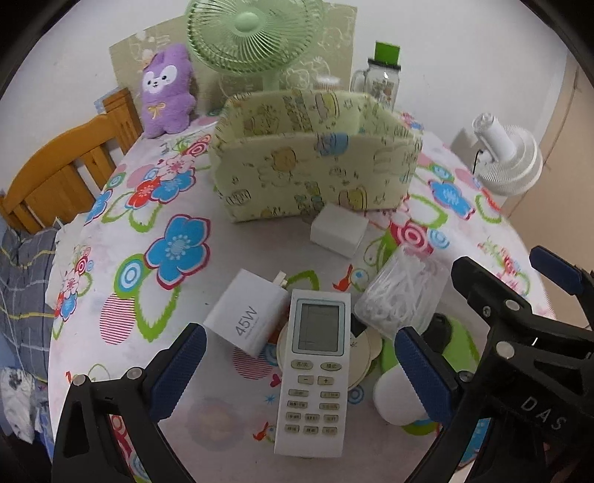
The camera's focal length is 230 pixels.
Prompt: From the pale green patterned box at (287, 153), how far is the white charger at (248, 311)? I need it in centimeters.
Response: 12.6 centimeters

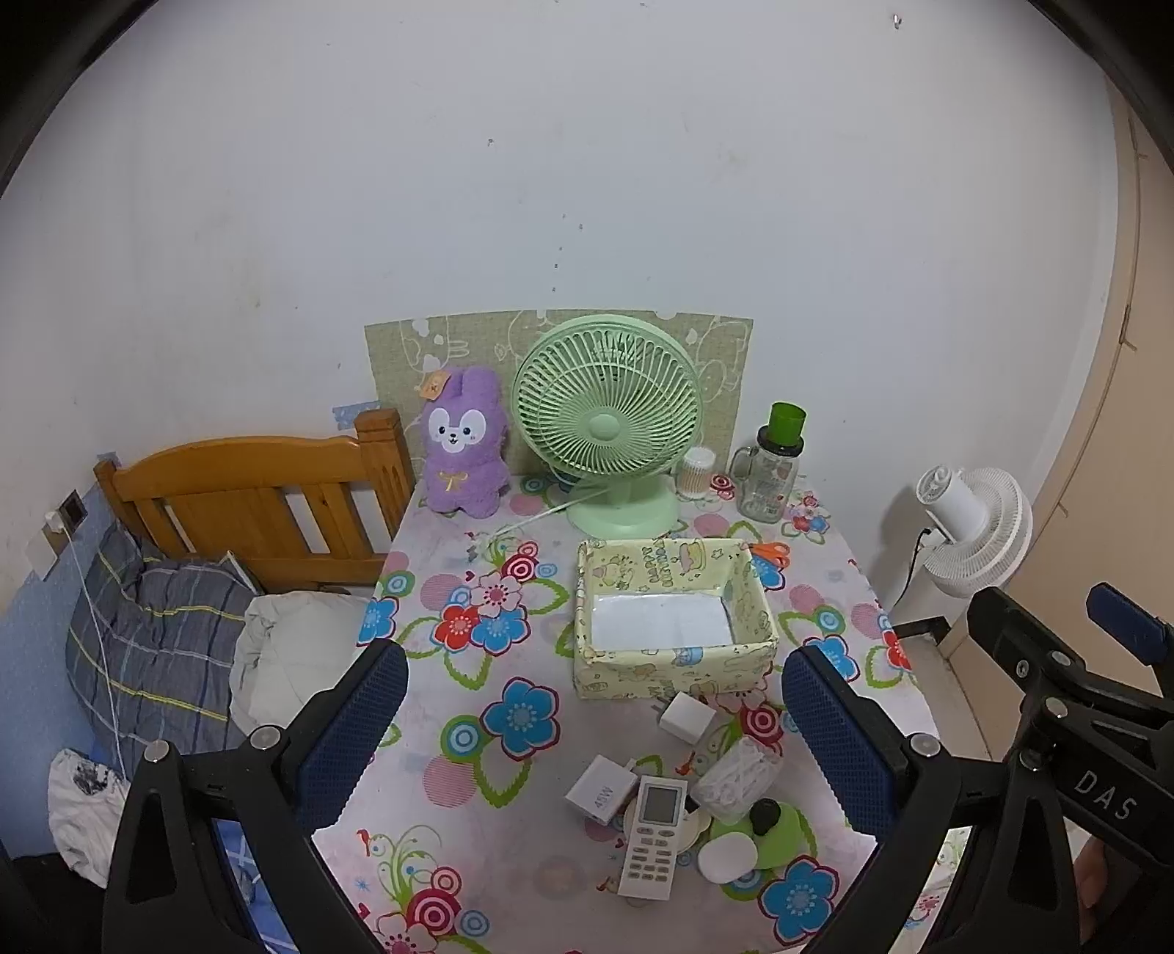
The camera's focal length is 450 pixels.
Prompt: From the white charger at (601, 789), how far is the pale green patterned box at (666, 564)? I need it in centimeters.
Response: 26.9 centimeters

